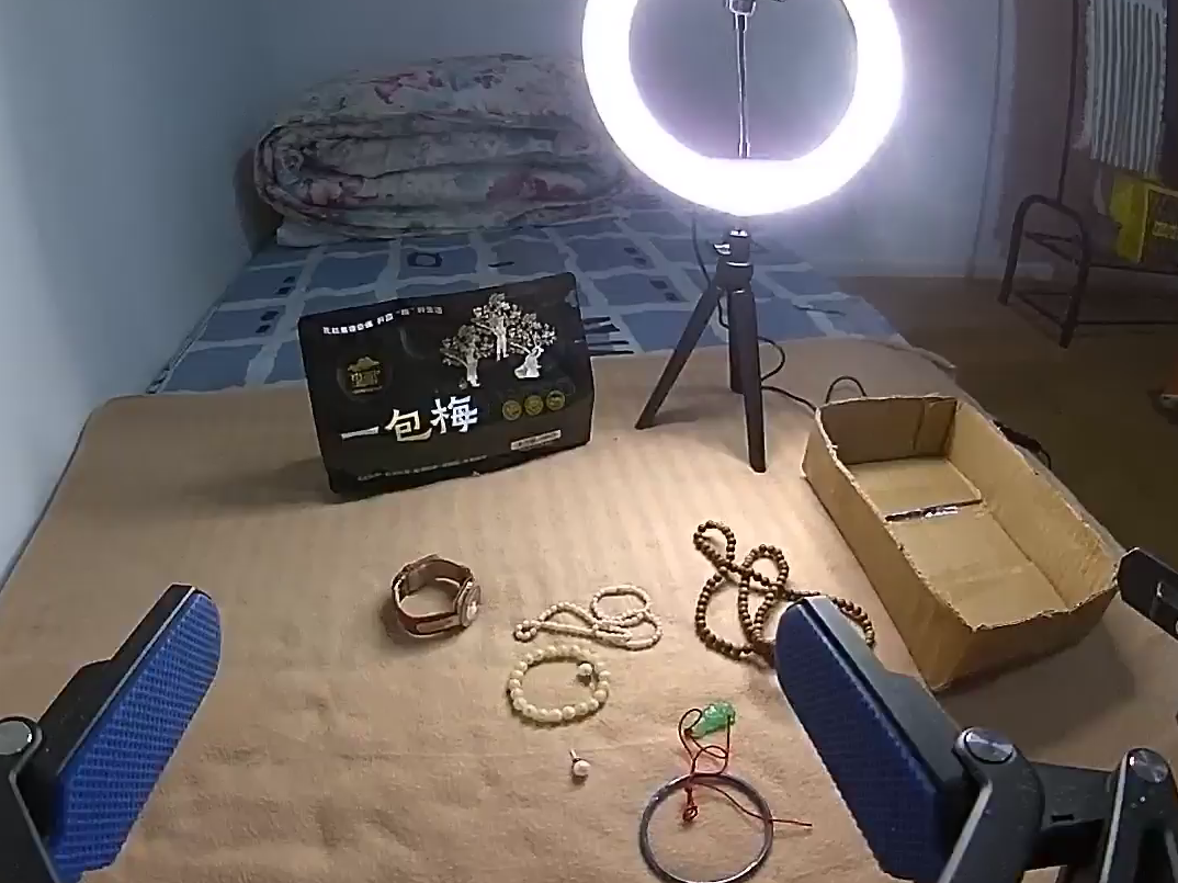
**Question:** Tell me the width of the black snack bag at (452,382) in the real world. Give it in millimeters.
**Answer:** 145 millimeters.

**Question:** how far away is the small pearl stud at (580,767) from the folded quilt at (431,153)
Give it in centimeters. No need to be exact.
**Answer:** 110 centimeters.

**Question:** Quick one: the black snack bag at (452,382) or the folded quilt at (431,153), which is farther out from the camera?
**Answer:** The folded quilt.

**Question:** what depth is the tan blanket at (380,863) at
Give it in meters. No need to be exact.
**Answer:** 0.28 meters.

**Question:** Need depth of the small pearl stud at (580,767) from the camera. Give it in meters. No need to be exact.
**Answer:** 0.33 meters.

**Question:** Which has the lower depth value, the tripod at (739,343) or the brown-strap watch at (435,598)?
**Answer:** The brown-strap watch.

